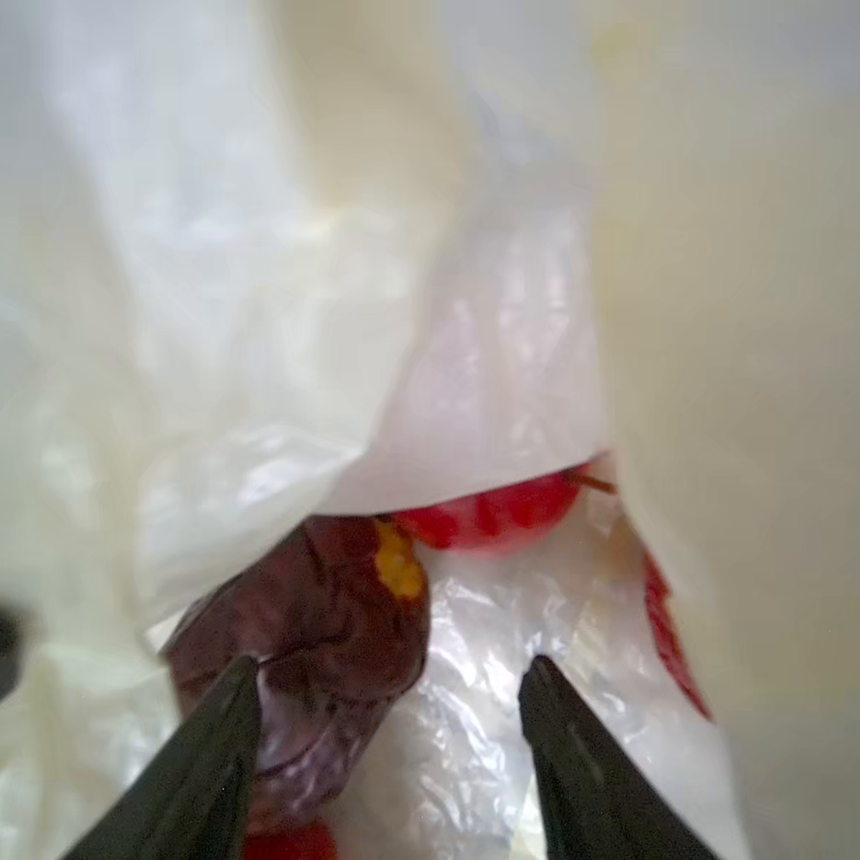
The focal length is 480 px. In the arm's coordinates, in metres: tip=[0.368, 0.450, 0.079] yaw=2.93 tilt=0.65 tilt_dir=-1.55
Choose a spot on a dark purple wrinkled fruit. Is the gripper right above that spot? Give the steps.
Dark purple wrinkled fruit: at (325, 610)
Spot straight below the gripper: (409, 672)
Gap right in the picture ≈ -0.017 m
Gap up in the picture ≈ 0.014 m
Picture right, in the arm's axes = (cos(yaw), sin(yaw)) = (cos(2.93), sin(2.93)) = (-0.978, 0.210)
Picture up, in the arm's axes = (-sin(yaw), cos(yaw)) = (-0.210, -0.978)
Move = gap right * picture right + gap up * picture up = -0.017 * (-0.978, 0.210) + 0.014 * (-0.210, -0.978) = (0.014, -0.017) m
Goal = tip + move = (0.368, 0.450) + (0.014, -0.017) = (0.382, 0.433) m
Length of the move = sqrt(0.014^2 + (-0.017)^2) = 0.022 m
Lined up (within 0.02 m)? 0.022 >= 0.02, so no
